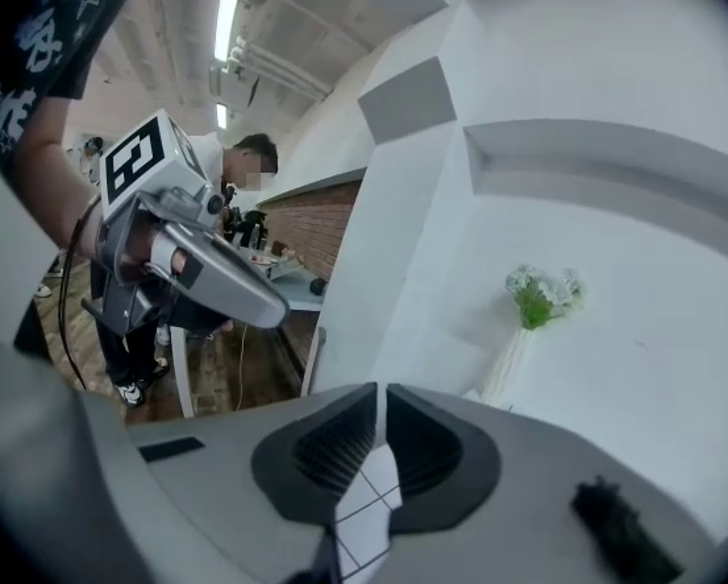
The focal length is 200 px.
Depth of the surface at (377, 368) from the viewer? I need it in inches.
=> Its depth is about 23.0 inches.
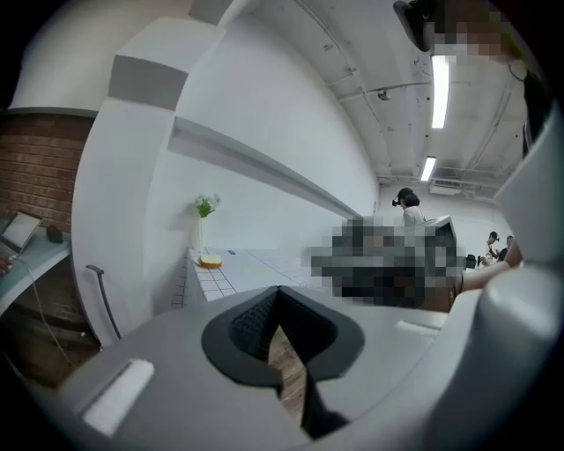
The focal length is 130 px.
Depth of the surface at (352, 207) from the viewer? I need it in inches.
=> Its depth is about 86.1 inches.
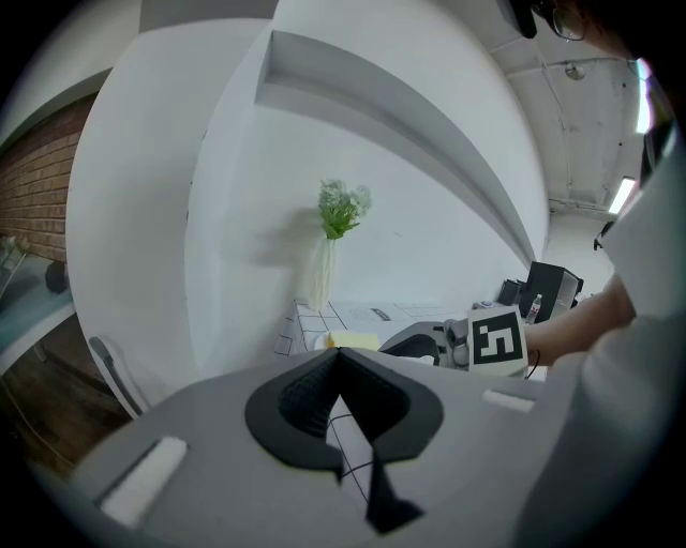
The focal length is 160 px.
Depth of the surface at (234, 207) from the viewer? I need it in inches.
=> Its depth is about 14.8 inches.
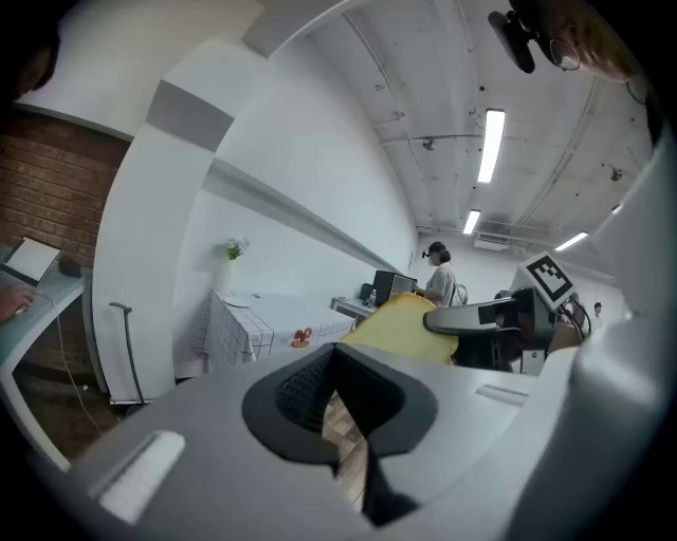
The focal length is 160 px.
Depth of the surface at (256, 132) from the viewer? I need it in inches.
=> Its depth is about 26.5 inches.
